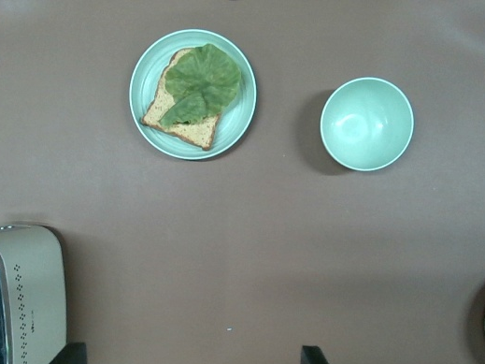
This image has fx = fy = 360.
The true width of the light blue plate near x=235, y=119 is 20.1cm.
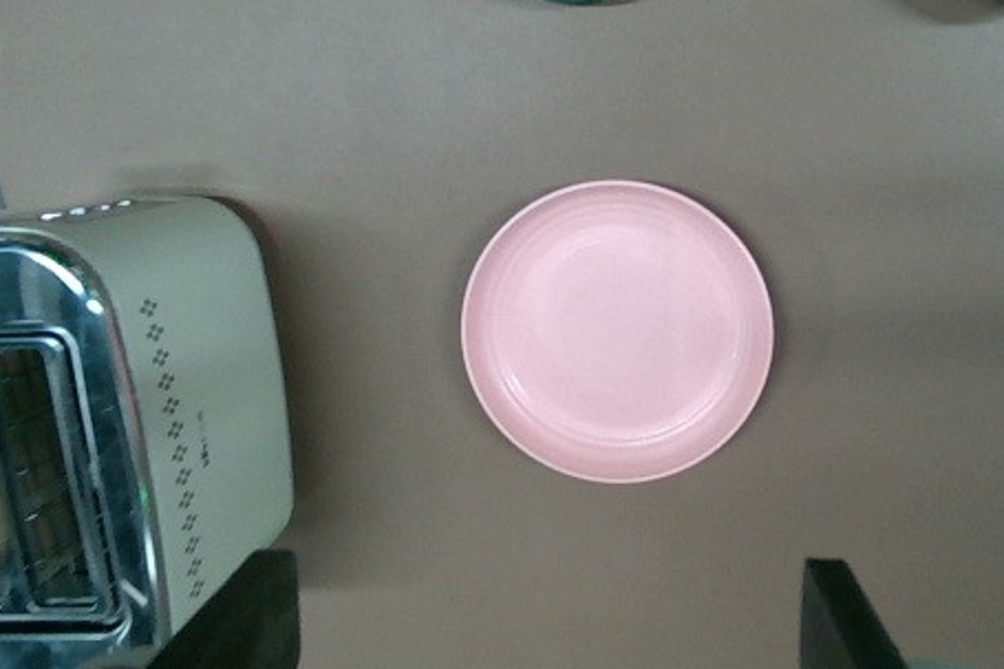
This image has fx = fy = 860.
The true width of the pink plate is 20.0cm.
